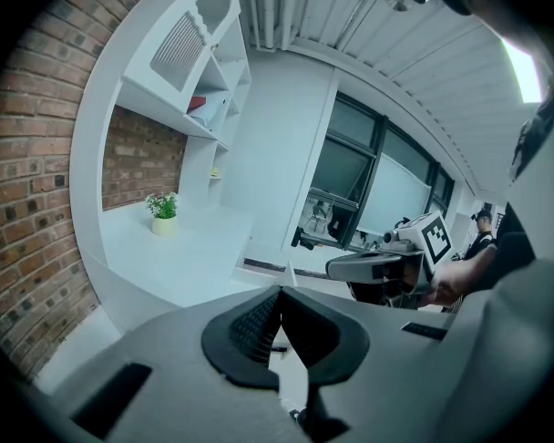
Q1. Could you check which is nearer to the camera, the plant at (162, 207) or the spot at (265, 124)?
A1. plant at (162, 207)

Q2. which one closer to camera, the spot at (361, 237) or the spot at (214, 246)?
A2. spot at (214, 246)

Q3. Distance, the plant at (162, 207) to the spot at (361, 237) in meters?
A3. 2.47

